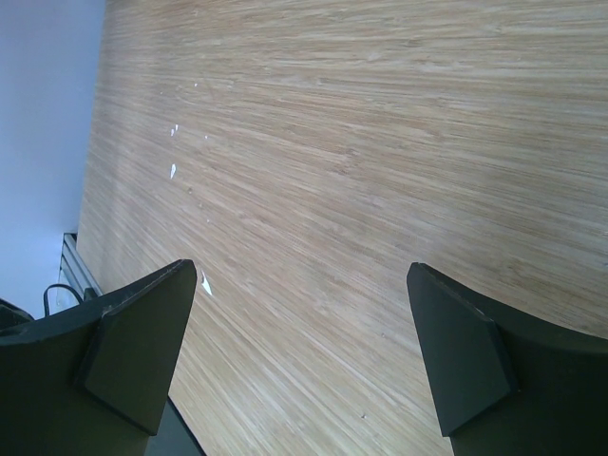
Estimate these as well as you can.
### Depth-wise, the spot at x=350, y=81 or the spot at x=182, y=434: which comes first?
The spot at x=350, y=81.

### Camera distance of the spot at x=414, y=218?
I'd say 19 cm.

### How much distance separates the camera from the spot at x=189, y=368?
Depth: 35 cm.

